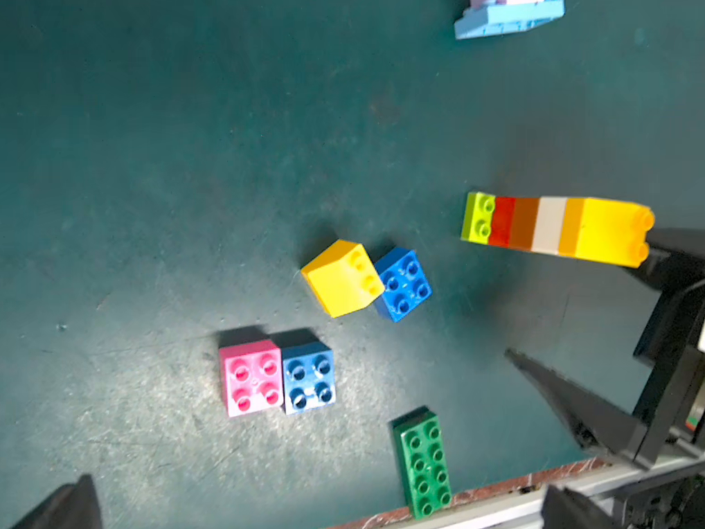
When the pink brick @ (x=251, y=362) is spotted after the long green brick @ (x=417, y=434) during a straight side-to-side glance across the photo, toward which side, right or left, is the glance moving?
left
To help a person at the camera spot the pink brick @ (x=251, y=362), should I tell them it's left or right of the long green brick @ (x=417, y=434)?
left
